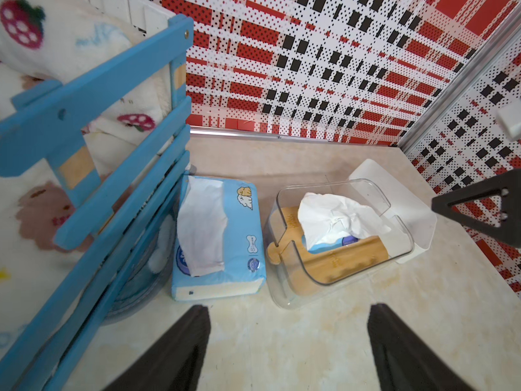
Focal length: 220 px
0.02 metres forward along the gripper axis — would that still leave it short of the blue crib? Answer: Yes
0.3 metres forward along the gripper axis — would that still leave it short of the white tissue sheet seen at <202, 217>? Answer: No
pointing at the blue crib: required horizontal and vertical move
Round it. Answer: To point right at the blue crib, I need to shift 0.11 metres left and 0.07 metres up.
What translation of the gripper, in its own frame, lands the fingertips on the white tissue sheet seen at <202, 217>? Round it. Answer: Measured from the fingertips in gripper coordinates, the white tissue sheet seen at <202, 217> lies 0.10 metres left, 0.05 metres down and 0.16 metres forward.
